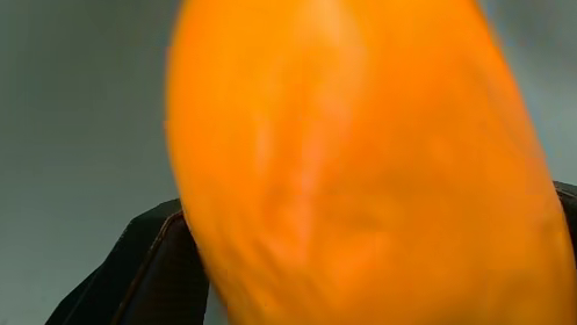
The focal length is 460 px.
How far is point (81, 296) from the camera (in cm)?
6.2
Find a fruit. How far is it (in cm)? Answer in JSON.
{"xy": [370, 204], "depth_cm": 5.7}
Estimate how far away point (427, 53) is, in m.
0.057
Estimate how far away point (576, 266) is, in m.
0.077
